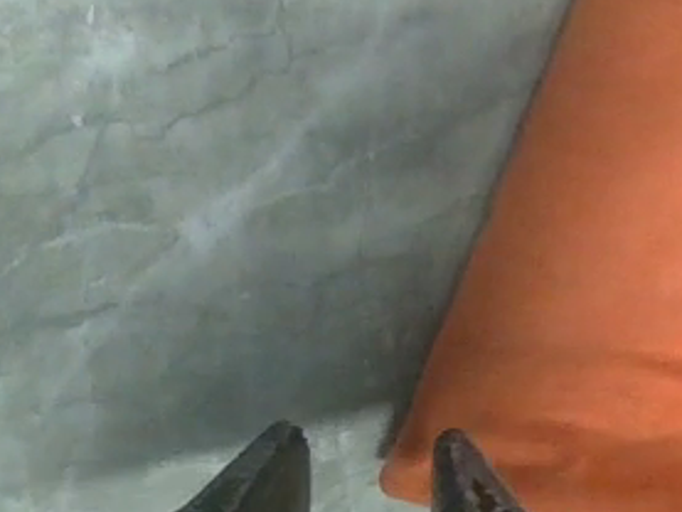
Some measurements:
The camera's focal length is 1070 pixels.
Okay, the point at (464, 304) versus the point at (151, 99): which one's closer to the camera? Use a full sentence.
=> Checking the point at (464, 304) against the point at (151, 99), the one with less depth is the point at (151, 99).
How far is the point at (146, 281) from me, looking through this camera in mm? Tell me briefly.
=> The scene depth at the point at (146, 281) is 142 millimetres.
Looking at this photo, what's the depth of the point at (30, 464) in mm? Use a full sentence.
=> From where the picture was taken, the point at (30, 464) is about 151 millimetres away.
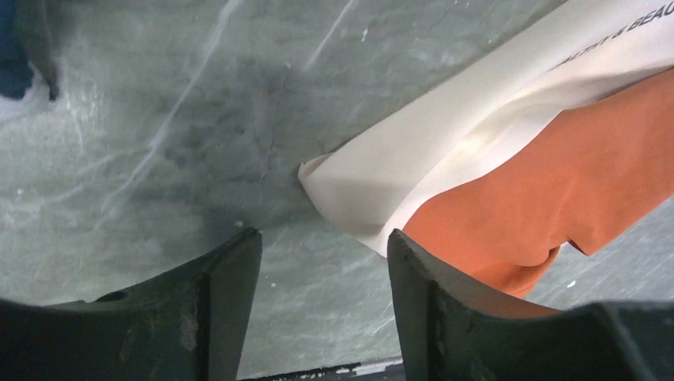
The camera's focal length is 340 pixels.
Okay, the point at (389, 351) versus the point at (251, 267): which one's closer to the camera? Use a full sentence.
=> Checking the point at (389, 351) against the point at (251, 267), the one with less depth is the point at (251, 267).
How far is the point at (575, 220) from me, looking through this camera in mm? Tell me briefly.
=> The scene depth at the point at (575, 220) is 212 millimetres.
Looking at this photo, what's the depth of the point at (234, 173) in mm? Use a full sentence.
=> From where the picture was taken, the point at (234, 173) is about 132 millimetres away.
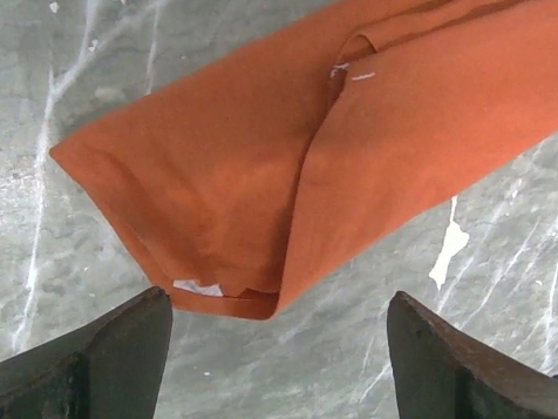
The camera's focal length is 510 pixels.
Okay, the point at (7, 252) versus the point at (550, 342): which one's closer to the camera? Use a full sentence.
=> Checking the point at (7, 252) against the point at (550, 342), the one with less depth is the point at (7, 252).
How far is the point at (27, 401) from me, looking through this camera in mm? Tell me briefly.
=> The scene depth at the point at (27, 401) is 71 millimetres.
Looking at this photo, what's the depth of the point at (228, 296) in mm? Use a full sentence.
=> From where the picture was taken, the point at (228, 296) is about 220 millimetres away.
